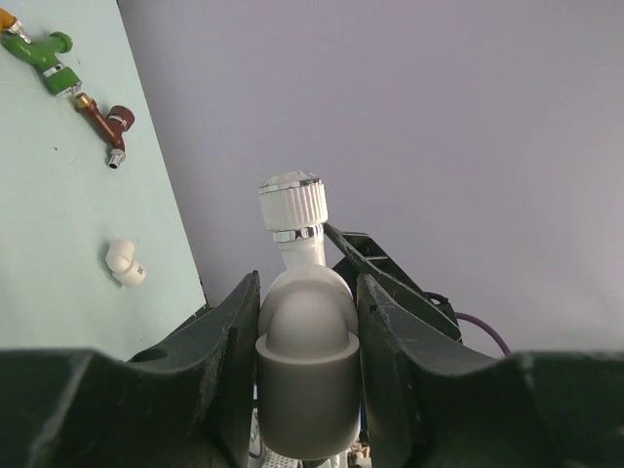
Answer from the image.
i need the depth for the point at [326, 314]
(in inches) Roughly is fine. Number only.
5
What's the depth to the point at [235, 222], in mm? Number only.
849
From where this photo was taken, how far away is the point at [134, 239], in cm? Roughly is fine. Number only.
62
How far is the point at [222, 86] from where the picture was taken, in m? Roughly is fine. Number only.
0.80
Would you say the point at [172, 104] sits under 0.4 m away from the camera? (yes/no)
No.
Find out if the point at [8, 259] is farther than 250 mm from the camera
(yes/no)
Yes.
